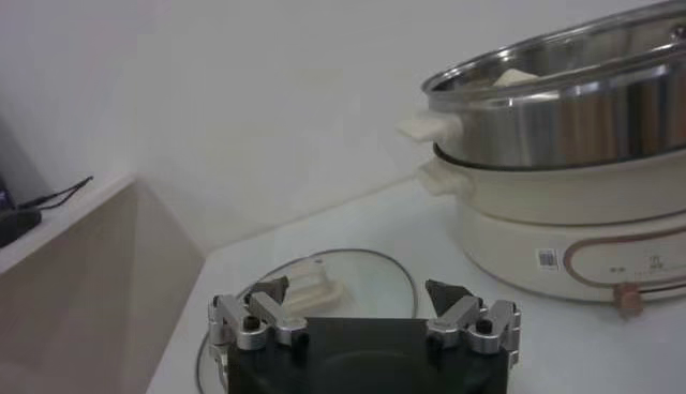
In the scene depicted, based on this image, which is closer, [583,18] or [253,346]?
[253,346]

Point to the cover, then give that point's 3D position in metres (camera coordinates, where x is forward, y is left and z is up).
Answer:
(364, 289), at (0.452, -0.026, -0.117)

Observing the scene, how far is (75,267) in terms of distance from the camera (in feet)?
2.295

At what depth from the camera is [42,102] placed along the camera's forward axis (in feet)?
1.949

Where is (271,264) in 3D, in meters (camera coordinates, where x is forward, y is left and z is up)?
(0.589, 0.122, -0.111)

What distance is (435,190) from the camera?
0.371 m

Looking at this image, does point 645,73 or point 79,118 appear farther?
point 79,118

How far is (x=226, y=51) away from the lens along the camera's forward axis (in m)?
0.601

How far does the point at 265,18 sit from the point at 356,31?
0.156m

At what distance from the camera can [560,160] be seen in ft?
0.898

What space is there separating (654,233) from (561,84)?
0.471ft

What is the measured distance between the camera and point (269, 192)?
70.0 cm

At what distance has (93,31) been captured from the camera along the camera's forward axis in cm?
56.7

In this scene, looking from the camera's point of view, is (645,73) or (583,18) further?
(583,18)

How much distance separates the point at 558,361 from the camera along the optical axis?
0.294 metres

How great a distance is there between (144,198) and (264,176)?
234mm

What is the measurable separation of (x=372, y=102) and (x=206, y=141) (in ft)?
1.042

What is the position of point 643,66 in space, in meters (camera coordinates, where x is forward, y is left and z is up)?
(0.216, -0.185, 0.081)
